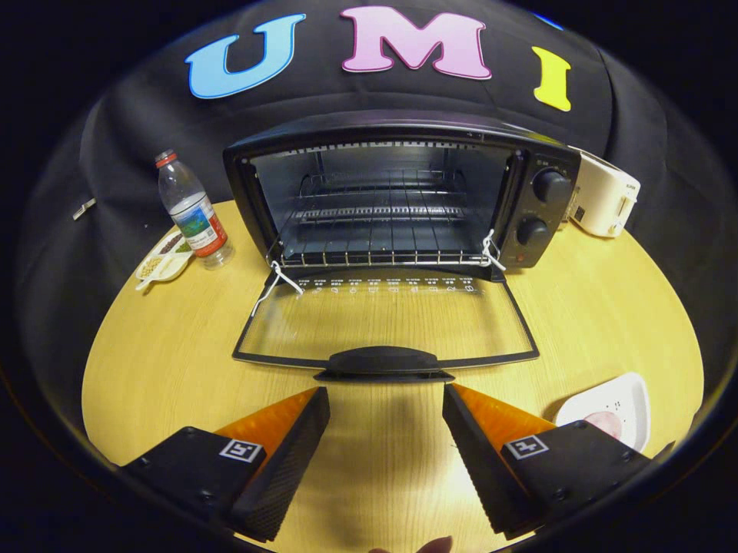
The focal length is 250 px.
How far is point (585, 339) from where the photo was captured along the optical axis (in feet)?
0.619

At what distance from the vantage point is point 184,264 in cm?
36.8

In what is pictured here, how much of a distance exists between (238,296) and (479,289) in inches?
12.45

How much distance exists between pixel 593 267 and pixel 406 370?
35.1cm

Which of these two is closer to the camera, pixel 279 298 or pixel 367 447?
pixel 367 447

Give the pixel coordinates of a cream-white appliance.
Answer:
(605, 202)

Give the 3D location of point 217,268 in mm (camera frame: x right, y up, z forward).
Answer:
(-259, 17, 366)

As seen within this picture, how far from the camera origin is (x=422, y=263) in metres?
0.259

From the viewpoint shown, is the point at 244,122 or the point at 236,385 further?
the point at 244,122

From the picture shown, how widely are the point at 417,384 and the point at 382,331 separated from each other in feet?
0.237

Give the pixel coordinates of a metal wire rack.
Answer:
(380, 230)

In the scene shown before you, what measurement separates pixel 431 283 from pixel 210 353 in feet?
0.957

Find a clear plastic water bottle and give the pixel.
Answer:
(194, 211)

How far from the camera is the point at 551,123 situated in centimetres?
41.4

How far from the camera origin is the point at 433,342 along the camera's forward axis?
22.7 cm

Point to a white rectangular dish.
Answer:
(615,403)

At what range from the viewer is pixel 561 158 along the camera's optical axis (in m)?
0.141

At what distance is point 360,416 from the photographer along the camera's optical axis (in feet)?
0.588

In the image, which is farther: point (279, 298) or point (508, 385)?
point (279, 298)

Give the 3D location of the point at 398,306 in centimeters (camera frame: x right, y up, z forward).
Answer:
(3.2, -3.8, 26.8)

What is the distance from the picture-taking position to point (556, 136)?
440 mm

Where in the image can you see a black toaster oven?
(400, 193)

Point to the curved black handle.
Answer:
(383,361)
